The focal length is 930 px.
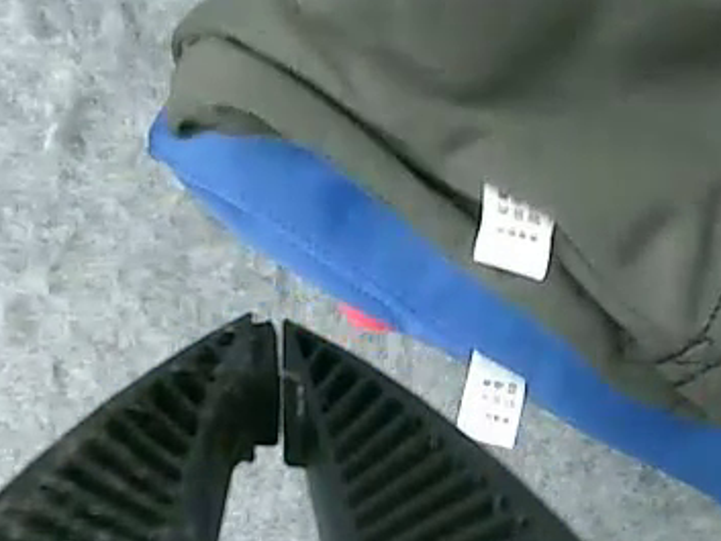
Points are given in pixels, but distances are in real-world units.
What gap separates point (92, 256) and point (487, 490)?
18.7 cm

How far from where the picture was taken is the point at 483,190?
0.172 m

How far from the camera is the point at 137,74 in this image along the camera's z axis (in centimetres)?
25.0

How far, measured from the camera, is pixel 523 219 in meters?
0.173

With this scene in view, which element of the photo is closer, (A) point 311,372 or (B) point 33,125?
(A) point 311,372

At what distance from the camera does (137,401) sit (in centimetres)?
11.2

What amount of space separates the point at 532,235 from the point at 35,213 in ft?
0.493

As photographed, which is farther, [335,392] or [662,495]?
[662,495]

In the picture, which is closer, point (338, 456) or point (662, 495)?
point (338, 456)

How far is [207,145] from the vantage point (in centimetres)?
19.1

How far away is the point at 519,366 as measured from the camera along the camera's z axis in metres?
0.213

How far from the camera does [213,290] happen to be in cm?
26.5

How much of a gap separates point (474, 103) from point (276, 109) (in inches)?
1.48

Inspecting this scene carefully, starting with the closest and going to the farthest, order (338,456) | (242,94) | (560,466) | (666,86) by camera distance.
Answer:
(338,456), (242,94), (666,86), (560,466)

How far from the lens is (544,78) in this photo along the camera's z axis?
176mm

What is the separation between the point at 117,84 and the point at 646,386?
156 millimetres

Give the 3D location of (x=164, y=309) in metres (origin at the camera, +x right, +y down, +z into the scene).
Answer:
(-0.056, 0.011, 0.266)

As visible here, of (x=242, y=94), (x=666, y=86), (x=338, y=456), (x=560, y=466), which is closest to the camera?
(x=338, y=456)

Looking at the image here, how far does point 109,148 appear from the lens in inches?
10.01

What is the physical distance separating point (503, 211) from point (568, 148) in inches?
0.73

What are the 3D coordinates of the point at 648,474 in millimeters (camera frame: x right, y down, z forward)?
(85, 61, 283)

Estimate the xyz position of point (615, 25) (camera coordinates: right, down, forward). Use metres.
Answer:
(0.048, -0.047, 0.176)

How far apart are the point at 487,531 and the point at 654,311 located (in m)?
0.102
